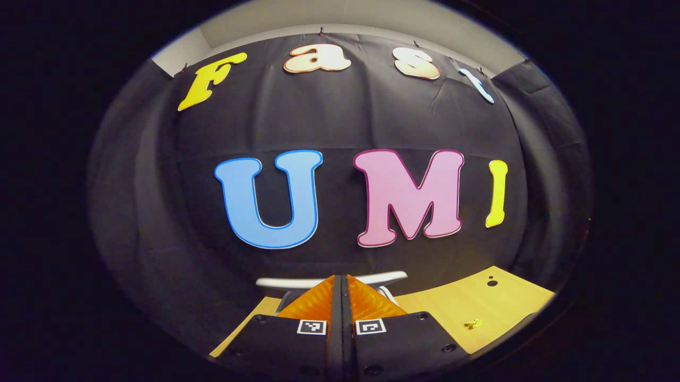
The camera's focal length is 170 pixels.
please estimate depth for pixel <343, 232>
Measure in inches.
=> About 19 inches
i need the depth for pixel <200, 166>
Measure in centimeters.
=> About 42 centimeters
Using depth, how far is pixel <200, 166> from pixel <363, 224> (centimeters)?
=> About 59 centimeters
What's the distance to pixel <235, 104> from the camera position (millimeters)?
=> About 410 millimeters
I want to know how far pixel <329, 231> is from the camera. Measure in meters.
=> About 0.48 meters
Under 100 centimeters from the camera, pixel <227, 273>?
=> Yes
